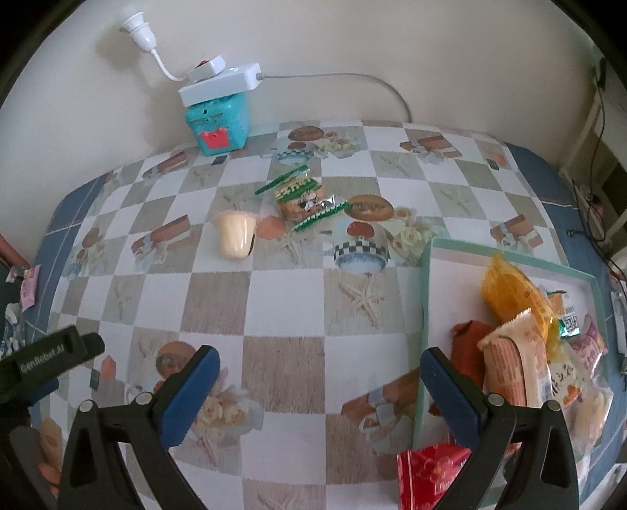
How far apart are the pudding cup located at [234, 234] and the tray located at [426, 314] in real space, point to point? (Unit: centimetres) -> Approximately 17.3 cm.
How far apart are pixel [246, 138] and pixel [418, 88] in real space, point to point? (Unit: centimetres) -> Approximately 29.2 cm.
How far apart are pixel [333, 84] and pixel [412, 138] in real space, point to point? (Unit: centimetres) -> Approximately 15.0 cm.
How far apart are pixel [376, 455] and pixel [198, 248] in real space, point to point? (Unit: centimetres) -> Approximately 25.6 cm.
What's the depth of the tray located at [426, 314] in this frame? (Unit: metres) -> 0.169 m.
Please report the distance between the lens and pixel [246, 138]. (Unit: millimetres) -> I'd say 315 mm.
